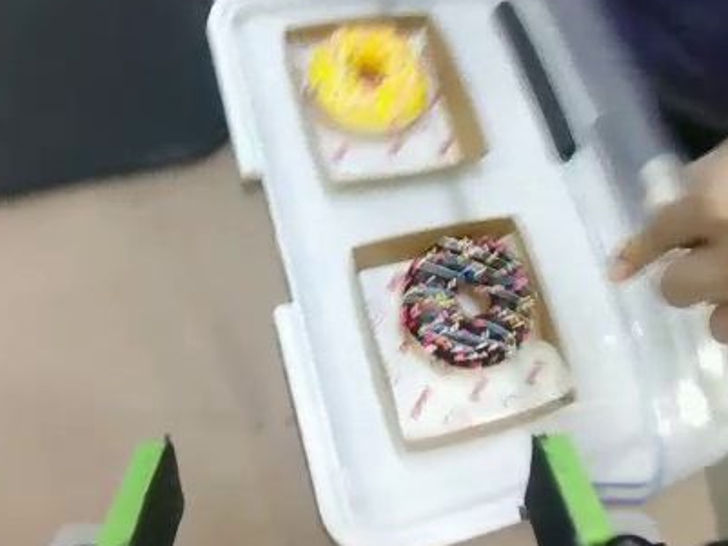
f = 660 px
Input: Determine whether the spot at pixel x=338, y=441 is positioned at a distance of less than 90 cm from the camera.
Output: Yes
